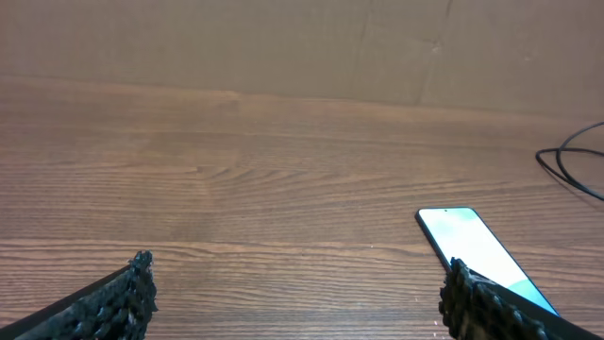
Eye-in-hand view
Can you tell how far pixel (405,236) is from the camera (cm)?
33.3 cm

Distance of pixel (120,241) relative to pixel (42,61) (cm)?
47.1 cm

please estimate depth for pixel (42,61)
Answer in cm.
54.5 cm

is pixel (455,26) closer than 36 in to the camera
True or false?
true

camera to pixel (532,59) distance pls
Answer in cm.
60.8 cm

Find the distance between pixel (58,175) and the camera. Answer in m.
0.352 m

